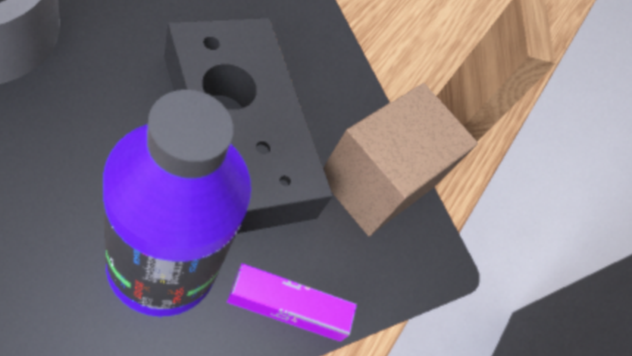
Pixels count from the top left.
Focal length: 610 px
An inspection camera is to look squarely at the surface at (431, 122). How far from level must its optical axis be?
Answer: 90 deg
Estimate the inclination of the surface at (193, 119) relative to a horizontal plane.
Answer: 0 deg
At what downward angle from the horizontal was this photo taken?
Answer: 57 deg
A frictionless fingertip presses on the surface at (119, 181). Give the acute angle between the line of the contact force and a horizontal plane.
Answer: 31 deg
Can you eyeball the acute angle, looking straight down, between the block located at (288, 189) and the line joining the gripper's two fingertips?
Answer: 72 deg
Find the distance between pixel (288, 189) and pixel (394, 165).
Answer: 62 millimeters
